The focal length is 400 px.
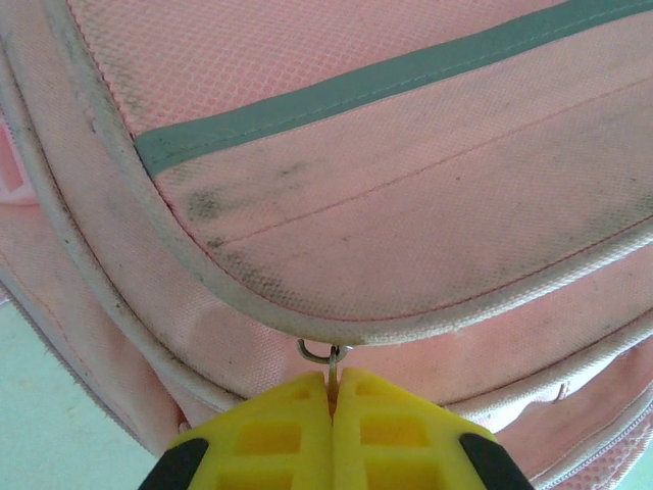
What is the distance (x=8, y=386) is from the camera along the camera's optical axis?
16.8 cm

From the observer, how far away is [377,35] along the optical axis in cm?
10.5

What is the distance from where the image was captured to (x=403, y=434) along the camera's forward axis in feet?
0.236

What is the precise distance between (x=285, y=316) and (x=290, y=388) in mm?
15

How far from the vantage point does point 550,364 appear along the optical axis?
0.110m

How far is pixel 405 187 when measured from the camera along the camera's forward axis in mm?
94

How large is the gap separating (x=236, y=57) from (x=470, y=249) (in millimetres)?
71

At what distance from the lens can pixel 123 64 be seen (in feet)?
0.296

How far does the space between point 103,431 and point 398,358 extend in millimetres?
147

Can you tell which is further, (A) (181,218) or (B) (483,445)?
(A) (181,218)

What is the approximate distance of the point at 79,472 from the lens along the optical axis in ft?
0.559

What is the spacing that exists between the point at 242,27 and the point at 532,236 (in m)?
0.086

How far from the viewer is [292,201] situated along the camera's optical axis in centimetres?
8.9

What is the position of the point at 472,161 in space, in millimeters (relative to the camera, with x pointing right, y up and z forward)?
(35, 20, 97)

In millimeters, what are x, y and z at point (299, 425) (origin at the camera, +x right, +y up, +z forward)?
(-5, -32, 70)

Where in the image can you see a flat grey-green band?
[407,71]

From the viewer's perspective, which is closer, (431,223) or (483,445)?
(483,445)

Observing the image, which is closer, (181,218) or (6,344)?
(181,218)
